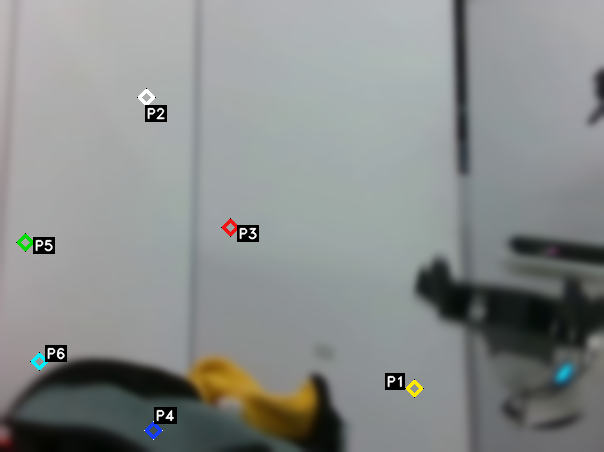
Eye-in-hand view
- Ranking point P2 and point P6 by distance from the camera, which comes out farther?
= point P2
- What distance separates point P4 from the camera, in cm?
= 49.7
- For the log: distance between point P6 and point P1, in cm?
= 51.4
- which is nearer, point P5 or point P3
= point P5
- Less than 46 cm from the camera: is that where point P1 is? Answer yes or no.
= No
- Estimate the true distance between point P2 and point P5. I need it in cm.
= 28.4
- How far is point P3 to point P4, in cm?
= 49.3
